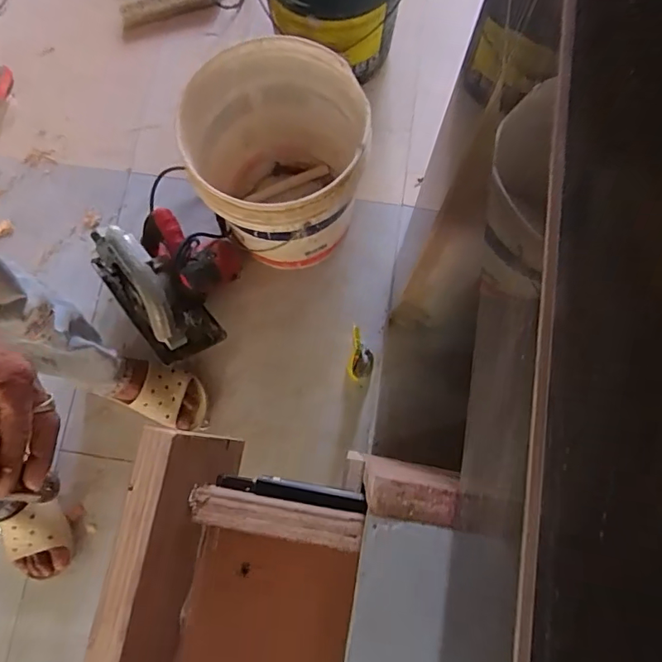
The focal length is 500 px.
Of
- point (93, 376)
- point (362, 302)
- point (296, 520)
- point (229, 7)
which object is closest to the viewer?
point (296, 520)

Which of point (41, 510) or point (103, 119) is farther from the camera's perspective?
point (103, 119)

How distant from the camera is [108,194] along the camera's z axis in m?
1.082

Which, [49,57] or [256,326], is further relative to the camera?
[49,57]

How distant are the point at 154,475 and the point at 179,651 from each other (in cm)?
15.2

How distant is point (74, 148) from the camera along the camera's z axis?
1118 mm

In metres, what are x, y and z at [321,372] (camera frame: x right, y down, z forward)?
(-0.019, 0.085, 1.011)

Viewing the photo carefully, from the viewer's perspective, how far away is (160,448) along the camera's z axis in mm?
264

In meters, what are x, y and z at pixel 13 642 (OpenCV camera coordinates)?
(-0.582, 0.572, 0.913)

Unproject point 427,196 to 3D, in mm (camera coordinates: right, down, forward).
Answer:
(199, -278, 1029)

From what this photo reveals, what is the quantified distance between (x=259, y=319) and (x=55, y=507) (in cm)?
51.1

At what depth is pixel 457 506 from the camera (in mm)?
245

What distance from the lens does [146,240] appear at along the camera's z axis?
0.887m

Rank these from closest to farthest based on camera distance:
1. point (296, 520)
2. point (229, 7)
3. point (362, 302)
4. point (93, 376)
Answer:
1. point (296, 520)
2. point (93, 376)
3. point (362, 302)
4. point (229, 7)

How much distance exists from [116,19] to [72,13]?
11.8cm

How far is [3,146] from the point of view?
1123mm

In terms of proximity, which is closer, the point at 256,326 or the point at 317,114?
the point at 317,114

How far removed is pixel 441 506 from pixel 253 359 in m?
0.805

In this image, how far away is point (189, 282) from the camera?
2.808 feet

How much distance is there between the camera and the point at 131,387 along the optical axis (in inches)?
36.24

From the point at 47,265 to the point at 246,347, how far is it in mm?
452

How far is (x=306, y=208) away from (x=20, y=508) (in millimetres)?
717

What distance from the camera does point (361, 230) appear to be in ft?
3.447
